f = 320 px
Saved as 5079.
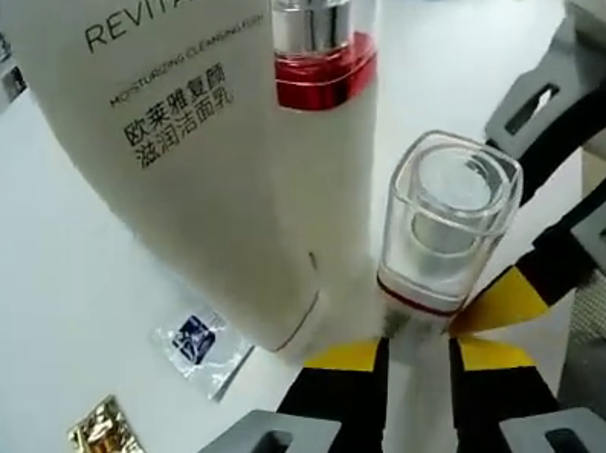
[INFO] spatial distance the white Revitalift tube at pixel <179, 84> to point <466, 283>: 8.5 cm
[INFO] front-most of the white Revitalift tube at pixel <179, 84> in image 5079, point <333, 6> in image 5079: The white Revitalift tube at pixel <179, 84> in image 5079
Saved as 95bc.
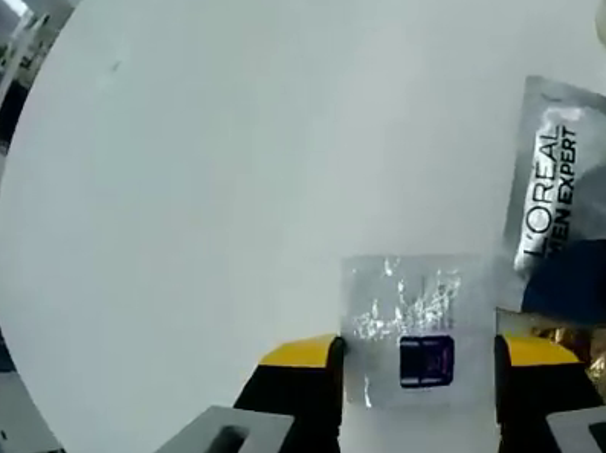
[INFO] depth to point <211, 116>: 19.3 cm
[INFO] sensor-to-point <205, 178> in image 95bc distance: 18.5 cm
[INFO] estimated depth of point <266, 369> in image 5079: 16.0 cm
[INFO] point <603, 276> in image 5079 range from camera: 6.7 cm
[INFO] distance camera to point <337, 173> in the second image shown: 15.2 cm
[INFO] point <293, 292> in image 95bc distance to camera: 15.2 cm
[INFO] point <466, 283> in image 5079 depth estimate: 8.1 cm
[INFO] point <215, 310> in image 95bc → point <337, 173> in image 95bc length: 9.8 cm
